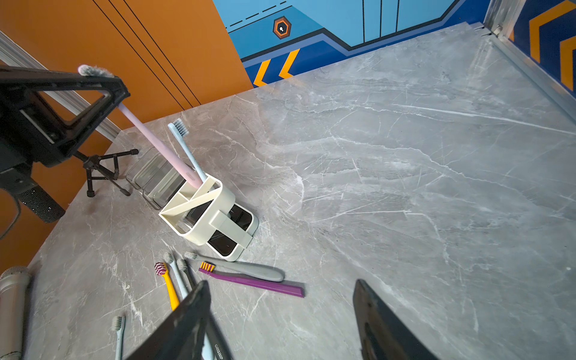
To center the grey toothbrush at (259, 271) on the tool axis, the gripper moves 36 mm left and 167 mm down.
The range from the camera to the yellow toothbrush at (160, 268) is 352 mm.
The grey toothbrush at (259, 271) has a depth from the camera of 302 mm.
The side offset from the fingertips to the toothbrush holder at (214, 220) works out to 89 mm left.
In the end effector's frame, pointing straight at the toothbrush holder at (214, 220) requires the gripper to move down.
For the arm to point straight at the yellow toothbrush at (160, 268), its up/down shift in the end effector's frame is 203 mm down.
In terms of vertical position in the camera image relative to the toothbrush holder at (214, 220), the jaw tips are further down.
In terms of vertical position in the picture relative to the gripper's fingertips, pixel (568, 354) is further down.
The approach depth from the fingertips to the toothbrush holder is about 148 mm.
